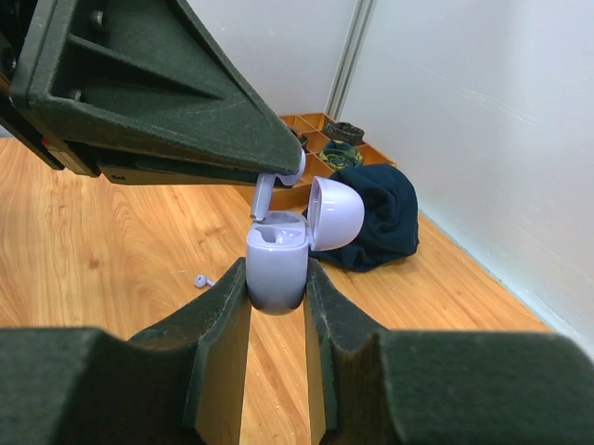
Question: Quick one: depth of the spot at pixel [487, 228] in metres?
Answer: I'd estimate 0.653 meters.

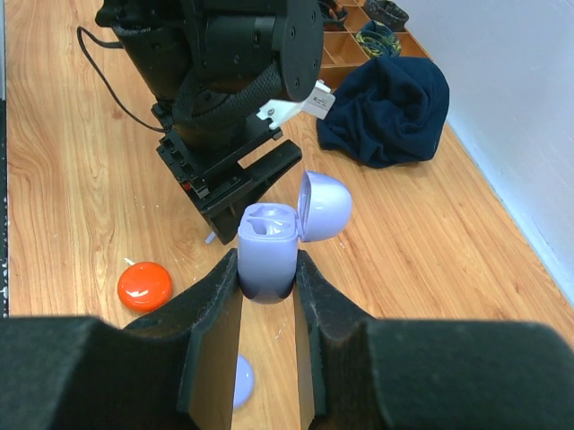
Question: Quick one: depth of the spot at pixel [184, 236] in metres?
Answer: I'd estimate 0.387 meters.

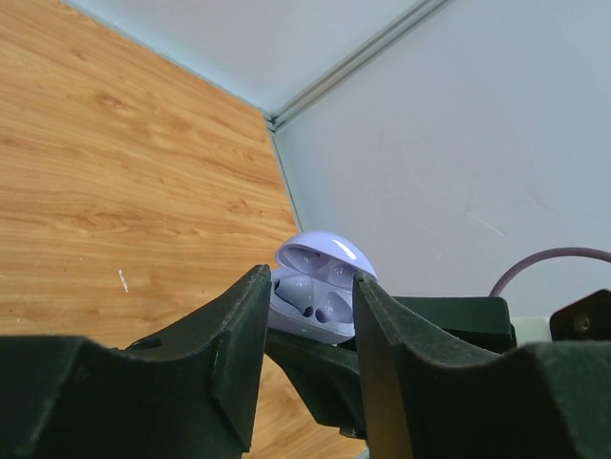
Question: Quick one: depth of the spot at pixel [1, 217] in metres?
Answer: I'd estimate 0.338 meters.

